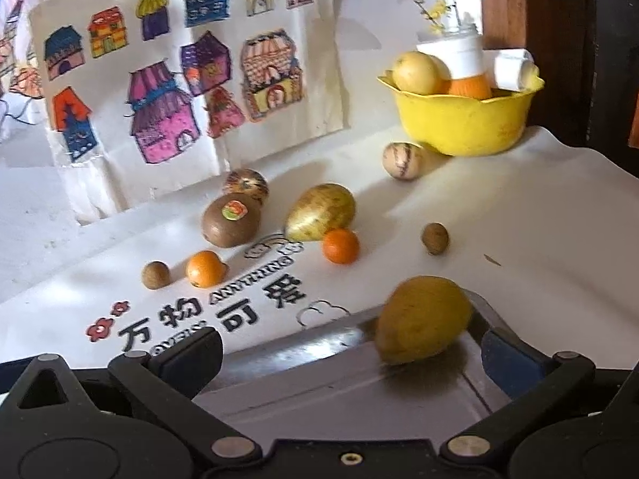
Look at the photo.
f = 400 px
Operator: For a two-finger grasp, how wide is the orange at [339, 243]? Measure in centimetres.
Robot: Side to side, the width of the orange at [339, 243] is about 3.3 cm.
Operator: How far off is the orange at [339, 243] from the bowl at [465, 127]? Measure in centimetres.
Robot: The straight-line distance between the bowl at [465, 127] and the orange at [339, 243] is 21.1 cm.
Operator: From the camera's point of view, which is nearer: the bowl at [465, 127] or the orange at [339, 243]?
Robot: Of the bowl at [465, 127] and the orange at [339, 243], the lower depth value goes to the orange.
